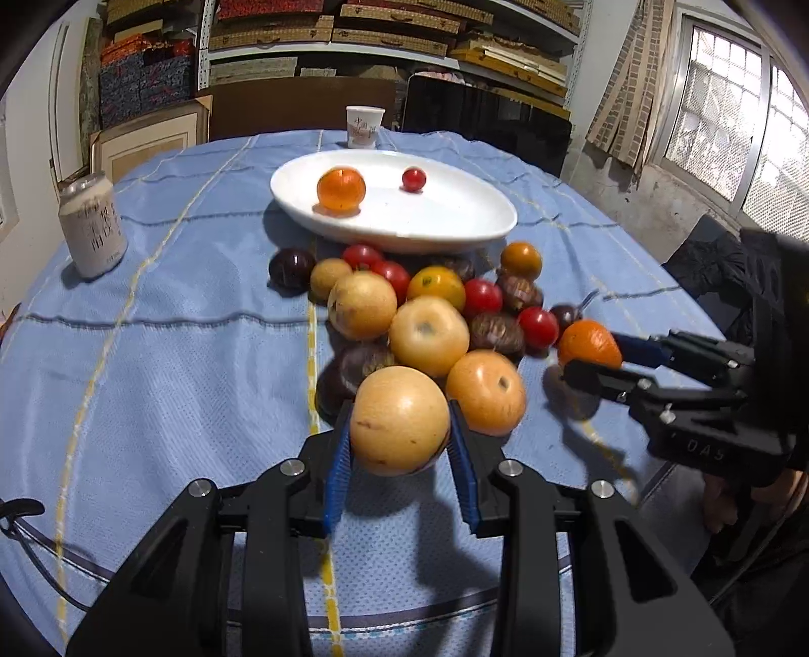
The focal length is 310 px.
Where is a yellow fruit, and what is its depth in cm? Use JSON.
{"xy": [399, 420], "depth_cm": 9.4}
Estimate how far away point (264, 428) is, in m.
0.14
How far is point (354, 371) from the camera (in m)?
0.14
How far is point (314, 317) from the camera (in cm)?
19.4
